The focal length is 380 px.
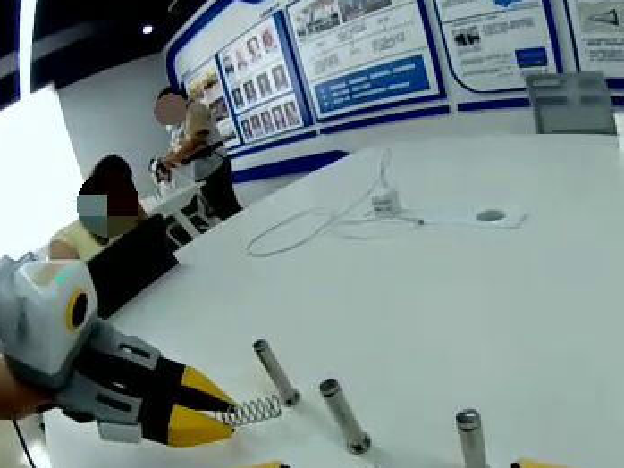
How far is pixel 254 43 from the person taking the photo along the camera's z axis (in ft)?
10.44

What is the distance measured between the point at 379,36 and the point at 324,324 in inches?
96.82

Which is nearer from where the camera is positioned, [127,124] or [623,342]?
[623,342]

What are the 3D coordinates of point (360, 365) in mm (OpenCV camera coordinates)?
(37, 106, 289)

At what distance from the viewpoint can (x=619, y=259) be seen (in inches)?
10.95

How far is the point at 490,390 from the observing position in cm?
21.3

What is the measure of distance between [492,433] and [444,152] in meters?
0.83

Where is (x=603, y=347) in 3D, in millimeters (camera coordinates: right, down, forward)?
(204, 76, 198)

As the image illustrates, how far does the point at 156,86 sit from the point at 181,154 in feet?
9.51

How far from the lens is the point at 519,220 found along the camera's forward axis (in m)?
0.43

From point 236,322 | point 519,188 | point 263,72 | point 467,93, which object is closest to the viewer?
point 236,322

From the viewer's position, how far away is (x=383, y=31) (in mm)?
2266

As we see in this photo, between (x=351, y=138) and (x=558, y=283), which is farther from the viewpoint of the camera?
(x=351, y=138)

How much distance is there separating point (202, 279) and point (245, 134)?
3510 mm

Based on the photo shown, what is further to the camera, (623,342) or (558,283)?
(558,283)

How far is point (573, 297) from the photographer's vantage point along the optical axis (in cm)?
26.1

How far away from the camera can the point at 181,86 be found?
4435 millimetres

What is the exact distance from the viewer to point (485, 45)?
72.18 inches

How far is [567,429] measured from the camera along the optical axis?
0.16 metres

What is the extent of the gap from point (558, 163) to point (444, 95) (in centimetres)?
179.9

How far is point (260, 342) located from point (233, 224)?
0.66 meters

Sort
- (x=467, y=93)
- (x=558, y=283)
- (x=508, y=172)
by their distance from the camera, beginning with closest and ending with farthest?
(x=558, y=283), (x=508, y=172), (x=467, y=93)

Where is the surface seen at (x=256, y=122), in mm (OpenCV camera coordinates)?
(-593, -1127, 3682)
